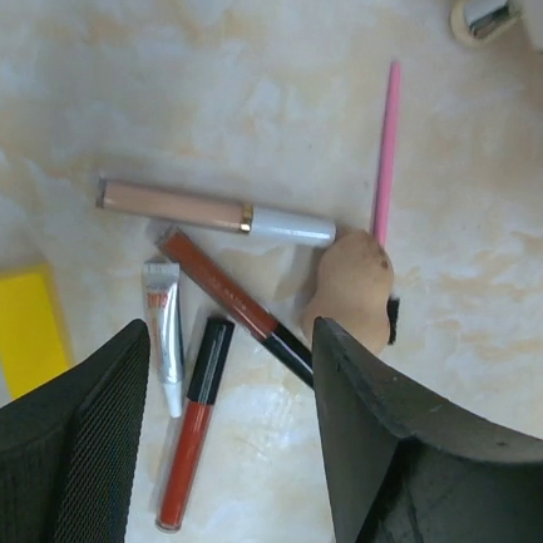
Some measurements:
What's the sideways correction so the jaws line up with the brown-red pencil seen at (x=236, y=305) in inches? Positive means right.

+0.1

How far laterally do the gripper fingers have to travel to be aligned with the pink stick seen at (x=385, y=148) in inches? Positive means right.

+2.8

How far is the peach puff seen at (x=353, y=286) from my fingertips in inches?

3.8

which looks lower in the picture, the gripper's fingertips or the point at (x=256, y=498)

the point at (x=256, y=498)

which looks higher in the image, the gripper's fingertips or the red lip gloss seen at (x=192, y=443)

the gripper's fingertips

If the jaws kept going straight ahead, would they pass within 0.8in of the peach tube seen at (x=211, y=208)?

no

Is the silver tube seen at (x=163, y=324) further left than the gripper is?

yes

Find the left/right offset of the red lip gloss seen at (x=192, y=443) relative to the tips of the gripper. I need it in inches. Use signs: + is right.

-0.7

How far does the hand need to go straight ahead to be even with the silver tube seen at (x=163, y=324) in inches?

2.0

